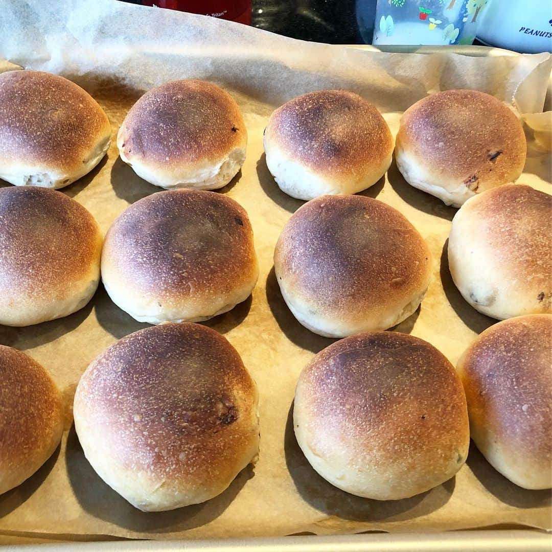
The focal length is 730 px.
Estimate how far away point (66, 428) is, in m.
0.347
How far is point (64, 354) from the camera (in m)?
0.371
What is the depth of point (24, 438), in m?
0.316
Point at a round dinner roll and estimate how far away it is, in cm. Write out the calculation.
Location: (167, 415)
Endpoints: (126, 498), (212, 329)
Size in pixels = sqrt((212 - 126)**2 + (498 - 329)**2) = 190 px
Actual size ~ 8.2 cm
Depth = focal length * actual size / size in pixels = 730 * 8.2 / 190 = 31.5 cm
